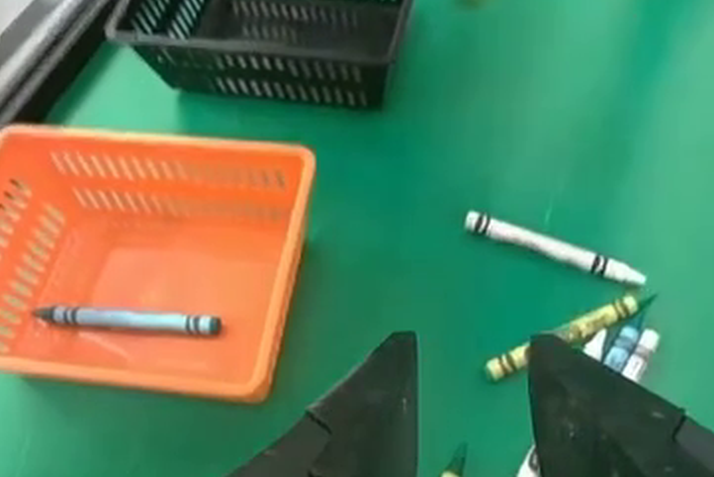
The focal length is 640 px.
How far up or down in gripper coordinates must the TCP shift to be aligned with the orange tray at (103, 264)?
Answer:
down 63 millimeters
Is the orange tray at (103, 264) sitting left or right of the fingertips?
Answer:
left
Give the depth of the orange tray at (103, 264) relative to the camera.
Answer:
326 millimeters
